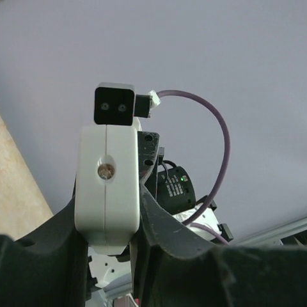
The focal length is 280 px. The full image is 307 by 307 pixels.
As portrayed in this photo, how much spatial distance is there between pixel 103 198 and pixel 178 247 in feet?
0.10

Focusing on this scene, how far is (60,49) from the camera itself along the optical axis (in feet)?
2.63

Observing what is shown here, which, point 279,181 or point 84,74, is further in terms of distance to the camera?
point 279,181

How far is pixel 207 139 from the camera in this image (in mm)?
872

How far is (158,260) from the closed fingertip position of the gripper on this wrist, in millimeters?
78

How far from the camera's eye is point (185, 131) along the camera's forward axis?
86.3cm

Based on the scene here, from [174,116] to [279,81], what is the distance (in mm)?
312

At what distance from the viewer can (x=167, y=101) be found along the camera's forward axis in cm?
84.3

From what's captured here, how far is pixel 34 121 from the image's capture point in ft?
2.75

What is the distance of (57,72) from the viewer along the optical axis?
814mm

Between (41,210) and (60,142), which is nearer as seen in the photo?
(41,210)

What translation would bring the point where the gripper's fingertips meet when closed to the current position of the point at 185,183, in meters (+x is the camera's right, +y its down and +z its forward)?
(0.059, 0.017, 0.196)

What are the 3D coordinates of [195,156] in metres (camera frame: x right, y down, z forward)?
(0.125, 0.011, 0.881)

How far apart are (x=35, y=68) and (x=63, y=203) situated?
1.462 ft

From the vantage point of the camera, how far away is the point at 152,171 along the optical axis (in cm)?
26.1

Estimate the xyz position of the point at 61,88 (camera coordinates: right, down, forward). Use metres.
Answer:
(-0.287, -0.202, 0.824)

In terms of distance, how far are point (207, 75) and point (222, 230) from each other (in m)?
0.48

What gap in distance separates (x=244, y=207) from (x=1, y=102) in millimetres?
843

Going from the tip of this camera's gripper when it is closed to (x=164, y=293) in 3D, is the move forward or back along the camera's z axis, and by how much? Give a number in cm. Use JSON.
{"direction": "back", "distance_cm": 7.8}

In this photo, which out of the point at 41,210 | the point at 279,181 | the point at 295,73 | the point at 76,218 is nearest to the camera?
the point at 76,218

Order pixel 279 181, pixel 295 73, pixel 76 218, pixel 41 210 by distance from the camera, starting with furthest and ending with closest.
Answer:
pixel 279 181, pixel 295 73, pixel 41 210, pixel 76 218

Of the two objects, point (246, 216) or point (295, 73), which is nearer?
point (295, 73)

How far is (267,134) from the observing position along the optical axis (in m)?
0.88

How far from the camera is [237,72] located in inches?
33.05

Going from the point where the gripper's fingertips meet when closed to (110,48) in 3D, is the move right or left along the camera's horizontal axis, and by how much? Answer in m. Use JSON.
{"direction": "left", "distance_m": 0.106}

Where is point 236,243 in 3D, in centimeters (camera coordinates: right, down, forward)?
(26.7, 29.3, 94.5)

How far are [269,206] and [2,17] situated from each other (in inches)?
39.86
